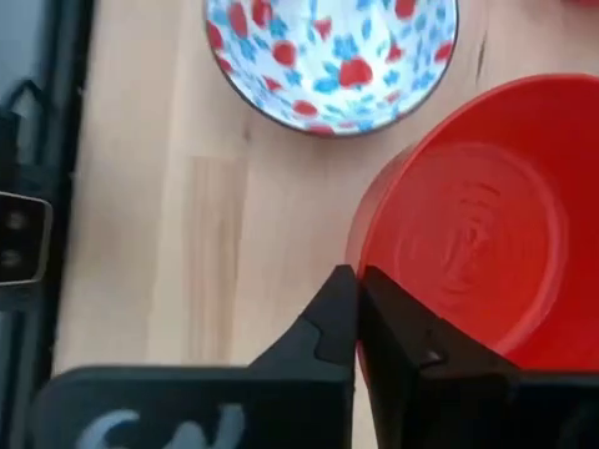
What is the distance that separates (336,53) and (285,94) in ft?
0.138

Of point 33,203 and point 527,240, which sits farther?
point 33,203

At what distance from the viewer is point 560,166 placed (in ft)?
0.461

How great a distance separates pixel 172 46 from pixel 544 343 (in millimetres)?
244

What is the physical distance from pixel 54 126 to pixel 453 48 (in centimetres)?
21.6

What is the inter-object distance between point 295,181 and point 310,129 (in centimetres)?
5.7

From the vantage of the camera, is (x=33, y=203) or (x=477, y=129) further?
(x=33, y=203)

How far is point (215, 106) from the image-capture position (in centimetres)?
24.0

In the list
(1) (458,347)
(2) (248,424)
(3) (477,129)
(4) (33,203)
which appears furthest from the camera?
(4) (33,203)

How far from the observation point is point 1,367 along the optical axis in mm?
223

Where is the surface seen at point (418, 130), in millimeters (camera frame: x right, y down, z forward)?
(73, -57, 243)

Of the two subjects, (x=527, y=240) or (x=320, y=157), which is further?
(x=320, y=157)

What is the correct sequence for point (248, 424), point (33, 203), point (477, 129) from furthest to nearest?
1. point (33, 203)
2. point (477, 129)
3. point (248, 424)

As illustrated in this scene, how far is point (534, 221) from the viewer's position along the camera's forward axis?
149 mm

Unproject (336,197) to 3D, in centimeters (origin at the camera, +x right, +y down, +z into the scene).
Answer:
(2.2, -1.6, 23.9)

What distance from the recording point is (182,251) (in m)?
0.235

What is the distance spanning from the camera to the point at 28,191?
211 millimetres

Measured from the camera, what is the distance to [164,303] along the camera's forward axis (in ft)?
0.764

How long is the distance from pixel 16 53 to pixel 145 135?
0.089 metres

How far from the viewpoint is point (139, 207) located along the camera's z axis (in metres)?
0.235

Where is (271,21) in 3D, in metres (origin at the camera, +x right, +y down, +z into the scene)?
(-0.015, -0.113, 0.226)

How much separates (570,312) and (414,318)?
0.376 feet

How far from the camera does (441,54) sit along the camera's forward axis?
7.52 inches
